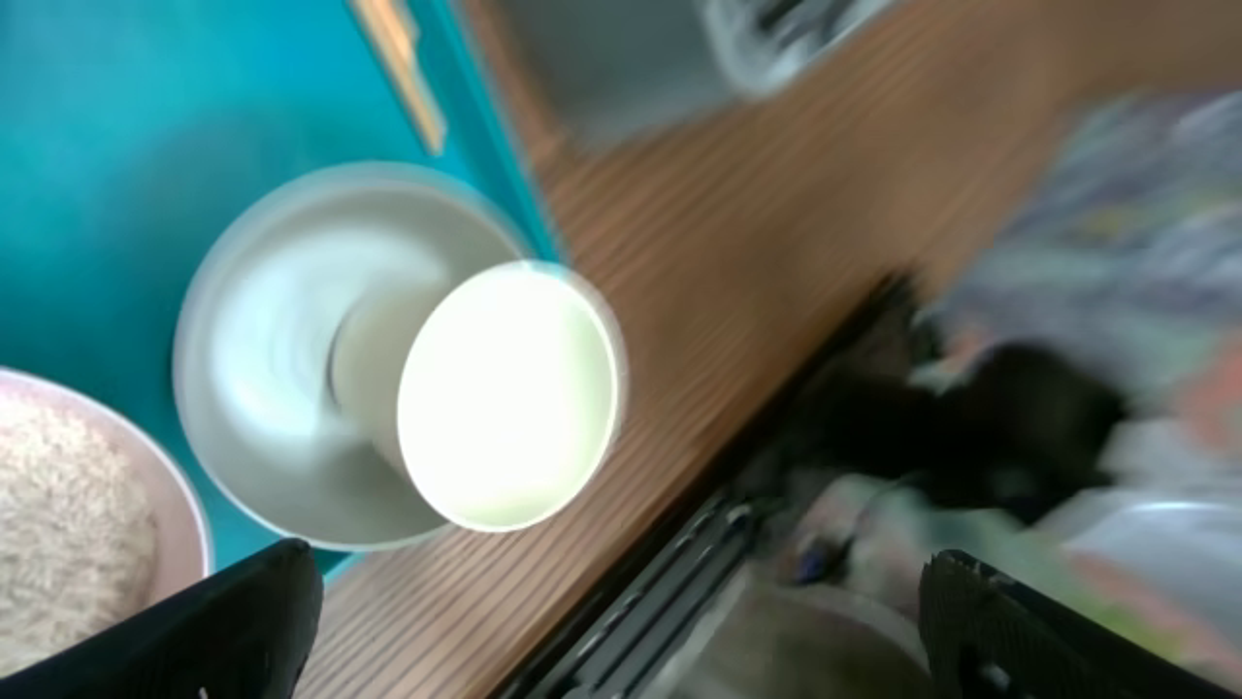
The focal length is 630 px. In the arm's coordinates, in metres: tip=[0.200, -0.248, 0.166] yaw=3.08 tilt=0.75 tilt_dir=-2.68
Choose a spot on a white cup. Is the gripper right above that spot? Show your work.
White cup: at (476, 371)
Going straight down, the gripper lands at: (406, 453)
Offset right in the picture ≈ 0.022 m
Offset up in the picture ≈ 0.019 m
Picture right, in the arm's axes = (cos(yaw), sin(yaw)) = (cos(3.08), sin(3.08)) = (-0.998, 0.062)
Picture up, in the arm's axes = (-sin(yaw), cos(yaw)) = (-0.062, -0.998)
Move = offset right · picture right + offset up · picture up = 0.022 · (-0.998, 0.062) + 0.019 · (-0.062, -0.998) = (-0.023, -0.018) m
New position = tip + move = (0.200, -0.248) + (-0.023, -0.018) = (0.177, -0.266) m
Distance to move = √((-0.023)² + (-0.018)²) = 0.029 m
Lined up (within 0.02 m)? 0.029 ≥ 0.02, so no
